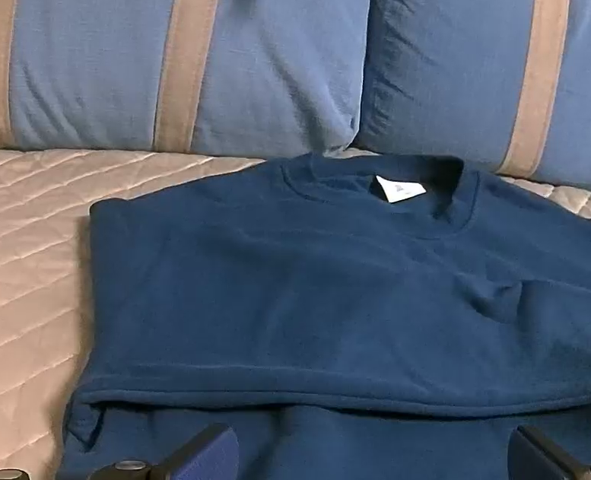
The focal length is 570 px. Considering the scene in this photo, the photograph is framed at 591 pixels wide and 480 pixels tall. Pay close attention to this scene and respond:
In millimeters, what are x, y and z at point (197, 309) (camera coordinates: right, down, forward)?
(-64, 44, 360)

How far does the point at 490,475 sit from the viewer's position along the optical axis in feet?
0.893

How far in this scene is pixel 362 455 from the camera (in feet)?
0.889

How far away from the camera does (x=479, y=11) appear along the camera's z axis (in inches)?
21.99

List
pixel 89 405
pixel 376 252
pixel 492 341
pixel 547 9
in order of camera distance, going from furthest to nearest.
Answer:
pixel 547 9, pixel 376 252, pixel 492 341, pixel 89 405

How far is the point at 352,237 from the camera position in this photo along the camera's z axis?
453 mm

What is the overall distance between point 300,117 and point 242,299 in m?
0.264

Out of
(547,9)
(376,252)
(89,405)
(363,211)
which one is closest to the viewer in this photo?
(89,405)

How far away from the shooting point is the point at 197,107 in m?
0.560

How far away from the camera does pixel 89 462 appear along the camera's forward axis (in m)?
0.257

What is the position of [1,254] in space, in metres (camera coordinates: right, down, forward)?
(-0.244, 0.005, 0.422)

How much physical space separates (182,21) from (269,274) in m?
0.286

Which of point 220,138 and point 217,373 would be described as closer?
point 217,373

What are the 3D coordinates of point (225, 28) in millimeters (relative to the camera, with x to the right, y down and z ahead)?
(-73, -210, 533)

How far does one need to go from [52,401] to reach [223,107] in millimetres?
350

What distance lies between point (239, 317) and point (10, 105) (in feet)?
1.171

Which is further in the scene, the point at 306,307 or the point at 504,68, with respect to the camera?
the point at 504,68

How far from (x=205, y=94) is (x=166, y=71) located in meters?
0.046

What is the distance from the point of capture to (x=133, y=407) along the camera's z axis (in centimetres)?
28.3

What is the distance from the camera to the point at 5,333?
0.348m

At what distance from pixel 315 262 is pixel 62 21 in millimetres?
349

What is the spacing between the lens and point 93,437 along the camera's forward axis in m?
0.272

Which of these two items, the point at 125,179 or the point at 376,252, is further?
the point at 125,179
